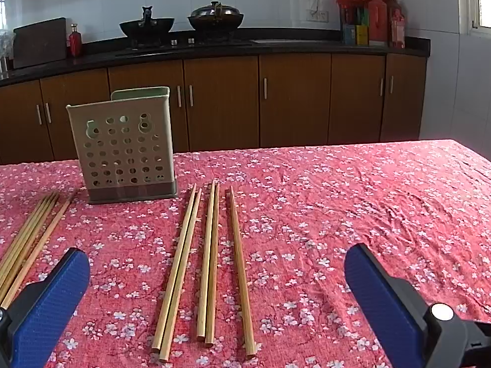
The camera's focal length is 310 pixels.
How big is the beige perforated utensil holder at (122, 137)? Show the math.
Physical span ≈ 15.3 cm
Edge pixels: (117, 90), (126, 201)
Span in pixels = √((126 - 117)² + (201 - 90)²) = 111 px
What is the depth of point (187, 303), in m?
0.24
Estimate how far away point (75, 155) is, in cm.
151.2
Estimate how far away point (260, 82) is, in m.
1.50
